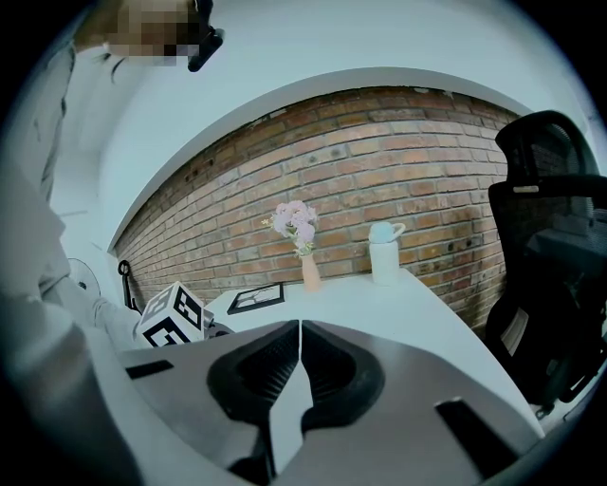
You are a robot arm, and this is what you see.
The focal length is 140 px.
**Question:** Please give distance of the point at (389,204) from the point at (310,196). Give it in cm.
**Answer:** 27.4

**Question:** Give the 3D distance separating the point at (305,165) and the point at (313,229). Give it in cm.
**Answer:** 28.1

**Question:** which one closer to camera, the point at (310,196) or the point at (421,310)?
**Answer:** point at (421,310)

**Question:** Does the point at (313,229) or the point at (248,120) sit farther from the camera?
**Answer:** point at (248,120)

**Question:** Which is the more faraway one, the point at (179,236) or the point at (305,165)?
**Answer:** point at (179,236)

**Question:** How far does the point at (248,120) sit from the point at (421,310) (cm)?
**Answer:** 79.1

